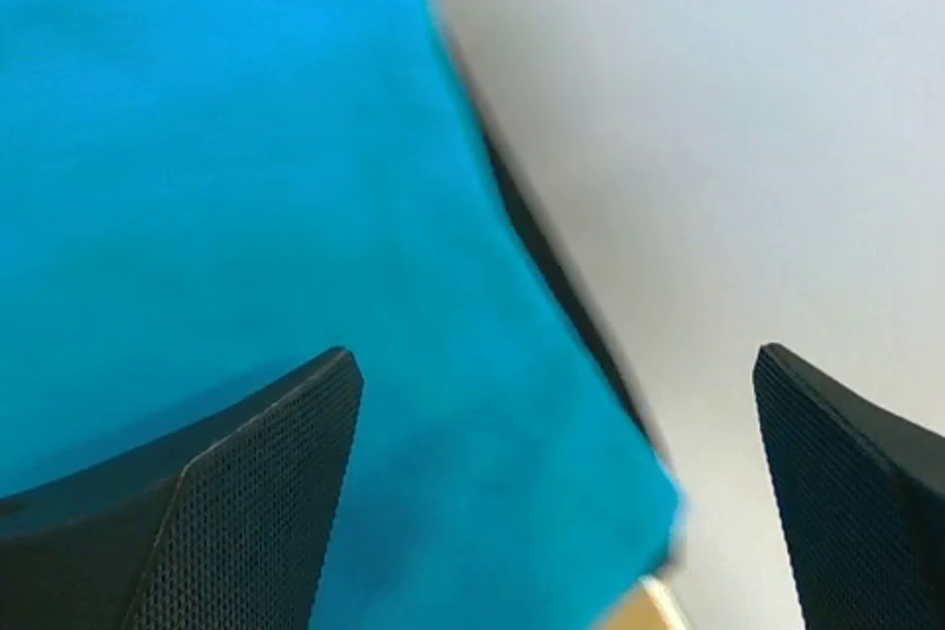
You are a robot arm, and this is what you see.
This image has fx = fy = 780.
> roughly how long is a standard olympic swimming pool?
50 metres
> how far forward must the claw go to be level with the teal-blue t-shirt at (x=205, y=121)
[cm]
4.7 cm.
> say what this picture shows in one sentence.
a blurry close-up of bright blue fabric next to a pale grey surface, with two dark textured gripper fingers at the bottom.
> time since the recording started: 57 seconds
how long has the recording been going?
57 seconds
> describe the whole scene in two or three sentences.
a piece of smooth blue cloth fills most of the left and middle of the view, with a plain pale grey surface on the right. two dark gripper fingers with a textured surface poke in from the lower left and lower right. a bit of tan shows at the bottom edge, and the background is out of focus.
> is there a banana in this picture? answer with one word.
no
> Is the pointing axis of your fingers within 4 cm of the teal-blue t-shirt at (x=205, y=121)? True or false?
False.
